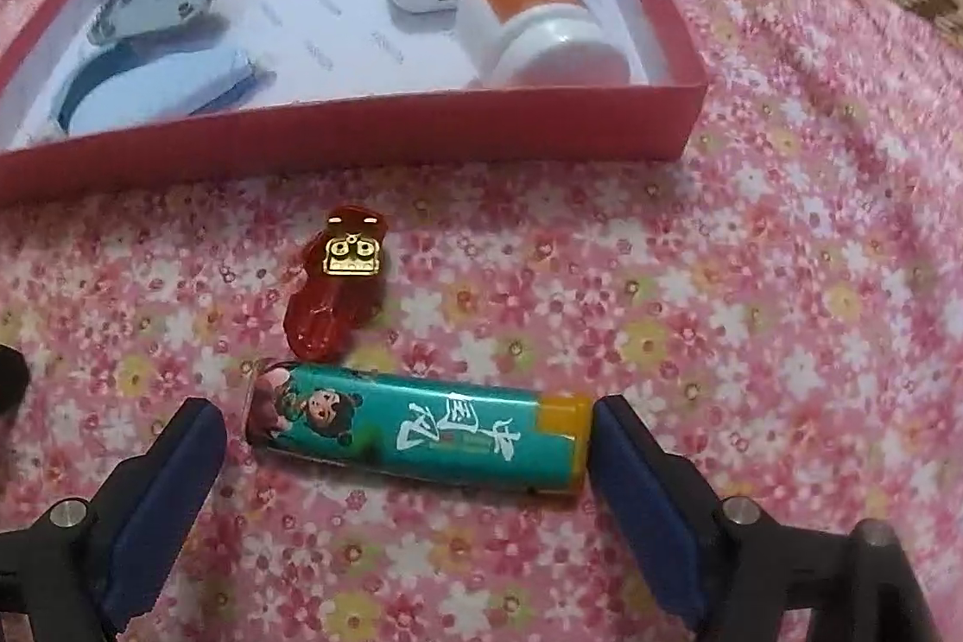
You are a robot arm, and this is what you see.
Were the teal cartoon-printed lighter exchanged with an item placed at the very middle of the picture, in which direction, right or left, would the item be carried?
(a) left
(b) right
Answer:
a
Say the teal cartoon-printed lighter is blown leftward. Does it drift toward the middle or the edge of the image?
(a) the edge
(b) the middle
Answer:
a
